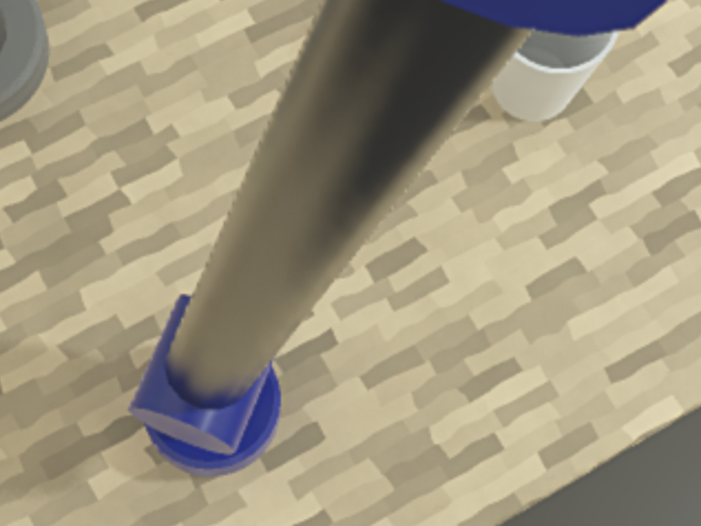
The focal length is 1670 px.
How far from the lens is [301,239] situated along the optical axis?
55.6 cm

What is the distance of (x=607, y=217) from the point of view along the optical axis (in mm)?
1098

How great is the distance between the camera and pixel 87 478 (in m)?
1.037

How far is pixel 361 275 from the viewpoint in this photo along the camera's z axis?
108.1 centimetres

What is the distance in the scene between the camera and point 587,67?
39.74 inches

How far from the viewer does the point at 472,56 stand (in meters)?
0.383

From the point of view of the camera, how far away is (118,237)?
3.551 feet

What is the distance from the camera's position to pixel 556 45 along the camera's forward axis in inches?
43.92

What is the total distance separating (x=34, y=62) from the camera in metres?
1.080
